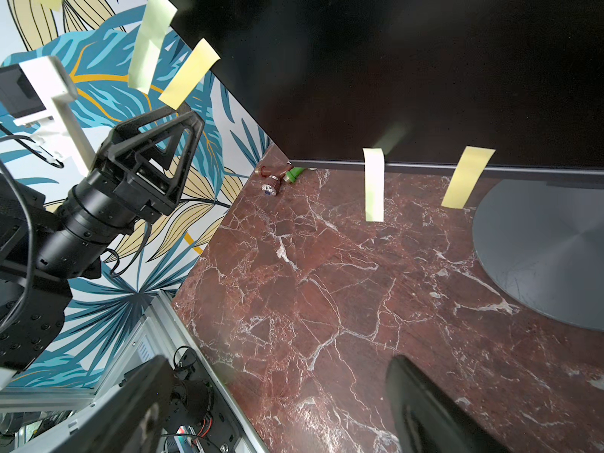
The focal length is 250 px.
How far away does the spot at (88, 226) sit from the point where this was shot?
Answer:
Approximately 22.5 centimetres.
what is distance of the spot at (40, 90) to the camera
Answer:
Approximately 17.7 centimetres.
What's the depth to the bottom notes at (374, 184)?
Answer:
Approximately 27.7 centimetres.
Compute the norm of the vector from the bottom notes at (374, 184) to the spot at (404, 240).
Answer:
Approximately 18.3 centimetres.
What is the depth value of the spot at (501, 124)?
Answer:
Approximately 18.9 centimetres.
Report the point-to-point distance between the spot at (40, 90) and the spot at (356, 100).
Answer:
Approximately 24.9 centimetres.
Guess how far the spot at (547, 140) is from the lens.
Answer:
Approximately 18.8 centimetres.
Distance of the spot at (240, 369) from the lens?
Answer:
Approximately 46.4 centimetres.
